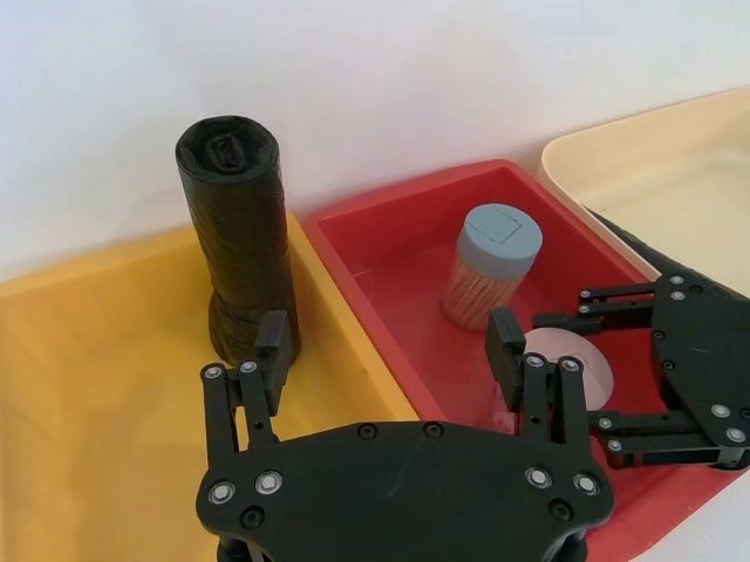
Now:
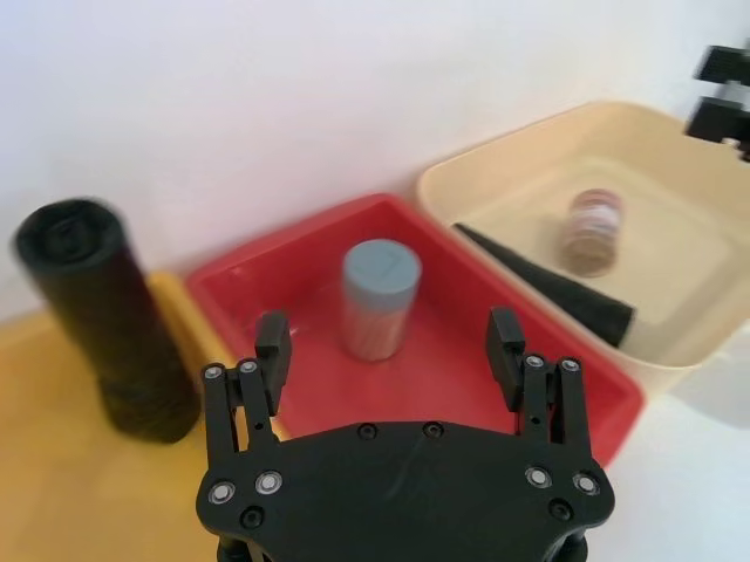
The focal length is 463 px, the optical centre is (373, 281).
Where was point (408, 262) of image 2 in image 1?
[529, 230]
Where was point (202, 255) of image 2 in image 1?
[320, 198]
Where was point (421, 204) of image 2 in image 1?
[543, 174]
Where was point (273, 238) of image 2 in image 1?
[390, 190]
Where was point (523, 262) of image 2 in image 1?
[645, 249]
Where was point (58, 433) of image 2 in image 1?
[172, 348]
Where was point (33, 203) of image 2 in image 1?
[185, 122]
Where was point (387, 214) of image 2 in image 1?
[508, 181]
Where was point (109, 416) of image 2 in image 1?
[220, 339]
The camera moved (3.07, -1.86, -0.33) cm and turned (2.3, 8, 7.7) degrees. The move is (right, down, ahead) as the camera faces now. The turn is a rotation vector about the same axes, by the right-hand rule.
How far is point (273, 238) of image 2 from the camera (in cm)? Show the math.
In image 1: (390, 190)
Lens distortion: small
Corrected for the turn = (390, 190) rotated by (-2.3, -8, -7.7) degrees = (314, 212)
Disparity in x = 314 − 273 = 41 px
Pixels from centre = 314 − 373 = -59 px
Depth = (focal length × move right − pixels from centre × move ahead) ÷ disparity = (463 × 3.07 − (-59) × (-0.33)) ÷ 41 = (1421.41 − 19.47) ÷ 41 = 1401.94 ÷ 41 = 34.2 cm
